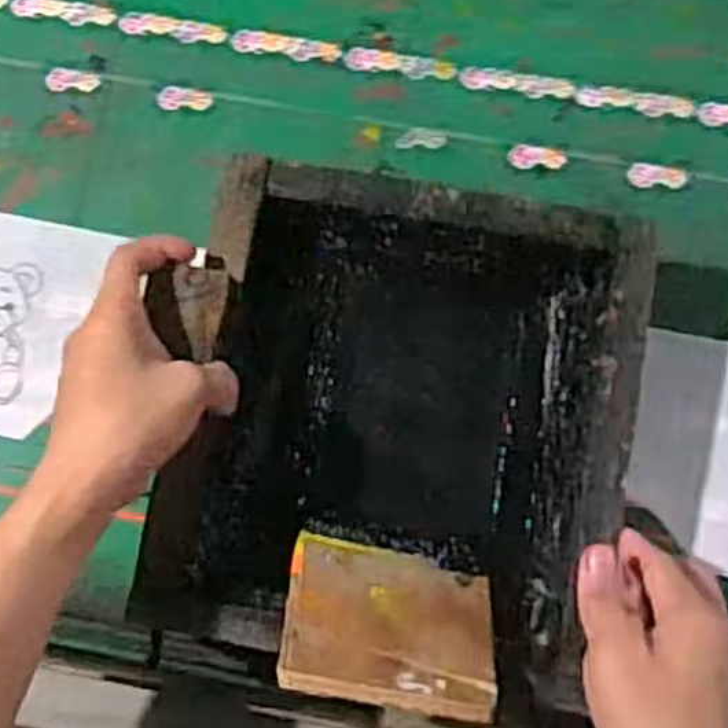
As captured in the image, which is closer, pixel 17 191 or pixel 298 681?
pixel 298 681

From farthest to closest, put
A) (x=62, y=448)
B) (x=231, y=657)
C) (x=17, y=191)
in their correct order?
(x=17, y=191)
(x=231, y=657)
(x=62, y=448)

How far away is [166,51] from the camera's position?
2.220ft

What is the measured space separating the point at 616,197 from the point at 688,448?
16.1 cm

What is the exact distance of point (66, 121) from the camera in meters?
0.66

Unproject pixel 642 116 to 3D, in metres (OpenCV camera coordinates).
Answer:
(0.178, -0.160, 0.686)

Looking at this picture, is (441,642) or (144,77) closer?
(441,642)

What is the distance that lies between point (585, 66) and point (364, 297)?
0.759 ft

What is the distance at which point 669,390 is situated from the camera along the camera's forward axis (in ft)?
2.10

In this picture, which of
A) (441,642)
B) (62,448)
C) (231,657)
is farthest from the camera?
(231,657)

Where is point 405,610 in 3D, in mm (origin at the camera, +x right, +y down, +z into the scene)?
(20, 124, 535)

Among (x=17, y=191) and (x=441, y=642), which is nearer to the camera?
(x=441, y=642)

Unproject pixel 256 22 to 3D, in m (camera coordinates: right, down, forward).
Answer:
(-0.073, -0.230, 0.687)

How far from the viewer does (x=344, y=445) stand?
1.977 ft

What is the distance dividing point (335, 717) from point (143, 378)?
239 millimetres

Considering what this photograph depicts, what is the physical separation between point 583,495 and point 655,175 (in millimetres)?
227

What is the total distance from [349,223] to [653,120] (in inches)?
8.77

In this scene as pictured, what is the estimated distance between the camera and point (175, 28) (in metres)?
0.68

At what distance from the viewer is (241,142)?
2.167ft

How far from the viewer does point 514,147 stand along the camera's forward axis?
0.68m

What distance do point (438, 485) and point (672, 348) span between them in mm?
166

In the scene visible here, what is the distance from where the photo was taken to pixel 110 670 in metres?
0.56

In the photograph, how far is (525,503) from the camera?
23.55 inches
